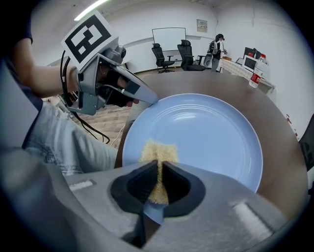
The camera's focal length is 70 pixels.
For this image, determine the depth of the point at (142, 129). No need to be exact.
Answer: 0.15m
Give me the depth of the sponge at (160, 150). No need to be exact.
Answer: 0.12m
In this picture, how far from the camera is the point at (150, 136)? No need to be exact.
Answer: 0.15m
How do the point at (153, 66) and the point at (213, 131) compare, which is closer to the camera?
Answer: The point at (213, 131)
How far off is the point at (169, 55) from whoever took this picture? No need to be exact.
Answer: 2.57m
How far is the point at (188, 136) from where the picture was taken? No need to be exact.
Answer: 0.14m
Roughly how far is the point at (153, 66) from the sponge at (160, 150) in the actual scene? No need to be exact.
Answer: 4.07m
